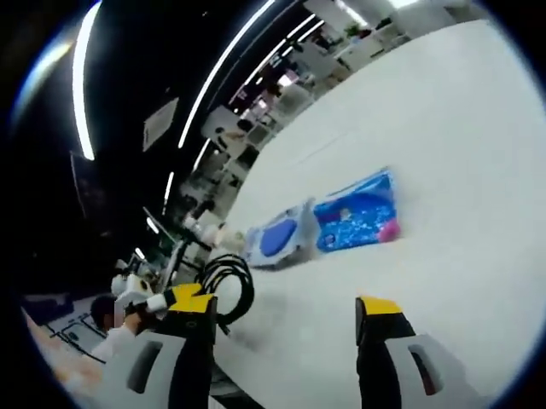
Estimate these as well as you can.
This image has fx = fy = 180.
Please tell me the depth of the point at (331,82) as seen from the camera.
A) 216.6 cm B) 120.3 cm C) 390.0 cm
A) 216.6 cm
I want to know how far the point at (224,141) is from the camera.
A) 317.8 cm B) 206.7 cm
A) 317.8 cm
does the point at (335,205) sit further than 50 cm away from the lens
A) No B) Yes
A) No
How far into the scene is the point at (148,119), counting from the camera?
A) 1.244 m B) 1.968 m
B) 1.968 m
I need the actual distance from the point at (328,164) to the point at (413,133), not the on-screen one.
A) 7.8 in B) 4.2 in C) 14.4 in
A) 7.8 in
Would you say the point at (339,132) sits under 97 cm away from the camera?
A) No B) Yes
B) Yes
